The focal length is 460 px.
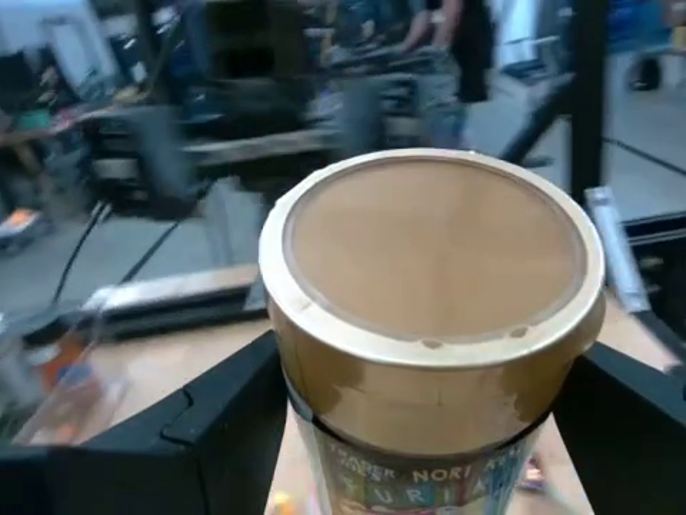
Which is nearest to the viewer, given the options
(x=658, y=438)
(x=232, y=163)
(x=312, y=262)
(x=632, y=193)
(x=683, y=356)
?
(x=658, y=438)

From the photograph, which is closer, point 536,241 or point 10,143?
point 536,241

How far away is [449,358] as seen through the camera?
6.5 centimetres

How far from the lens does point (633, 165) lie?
9.813ft

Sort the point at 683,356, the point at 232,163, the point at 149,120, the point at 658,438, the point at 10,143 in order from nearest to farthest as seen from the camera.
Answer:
the point at 658,438, the point at 149,120, the point at 232,163, the point at 683,356, the point at 10,143

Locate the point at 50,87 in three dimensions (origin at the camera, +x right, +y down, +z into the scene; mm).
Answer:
(-2591, -1506, 4252)

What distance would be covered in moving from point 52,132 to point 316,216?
4763 mm

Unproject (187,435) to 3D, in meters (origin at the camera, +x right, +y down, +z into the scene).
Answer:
(-0.020, 0.023, 0.061)

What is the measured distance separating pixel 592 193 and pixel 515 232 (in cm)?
52.1

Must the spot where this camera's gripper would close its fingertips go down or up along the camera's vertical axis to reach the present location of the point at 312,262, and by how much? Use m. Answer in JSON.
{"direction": "up", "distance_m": 0.019}

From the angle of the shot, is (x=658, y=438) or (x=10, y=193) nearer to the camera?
(x=658, y=438)

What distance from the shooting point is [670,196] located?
8.206 ft

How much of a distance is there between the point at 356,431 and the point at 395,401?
12 millimetres

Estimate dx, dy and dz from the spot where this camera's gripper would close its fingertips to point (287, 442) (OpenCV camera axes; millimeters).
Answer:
(-67, 150, 318)

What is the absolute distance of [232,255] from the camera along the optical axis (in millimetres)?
1234

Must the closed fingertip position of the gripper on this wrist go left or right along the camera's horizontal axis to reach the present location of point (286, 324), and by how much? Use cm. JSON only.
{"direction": "left", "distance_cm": 2.5}

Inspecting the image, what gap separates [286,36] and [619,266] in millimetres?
453

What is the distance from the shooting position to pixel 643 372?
0.075 metres

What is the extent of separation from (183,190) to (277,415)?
177mm

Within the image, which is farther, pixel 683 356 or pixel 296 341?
pixel 683 356

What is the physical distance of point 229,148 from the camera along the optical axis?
25.6cm

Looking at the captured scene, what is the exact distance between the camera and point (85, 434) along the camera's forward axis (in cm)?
50.0

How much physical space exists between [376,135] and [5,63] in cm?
484.0

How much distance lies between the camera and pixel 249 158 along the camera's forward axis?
258 millimetres

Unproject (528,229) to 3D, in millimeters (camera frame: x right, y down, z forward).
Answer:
(35, -5, 86)

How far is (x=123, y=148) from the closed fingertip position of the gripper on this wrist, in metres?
0.191

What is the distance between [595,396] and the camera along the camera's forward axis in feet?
0.259
